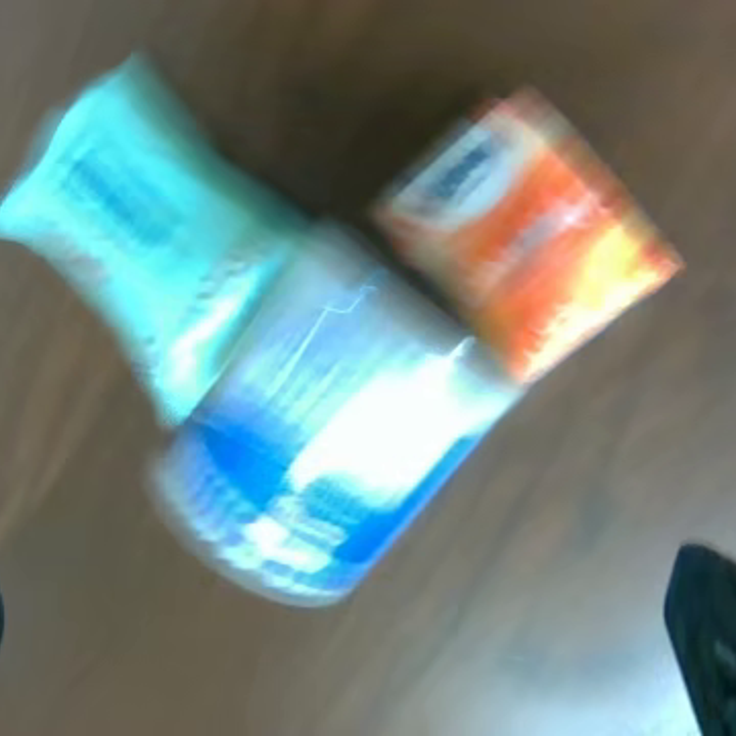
[request] my fingertips and the pale green pack at (152, 223): how far apart?
[reply] around 18.9 cm
[request] Q: in the gripper's frame, how should the end effector translate to align with the orange packet at (512, 217)?
[reply] 5.7 cm right and 2.9 cm up
[request] How much more must the gripper move forward for its fingers to be level with the orange packet at (512, 217)?
[reply] around 12.9 cm
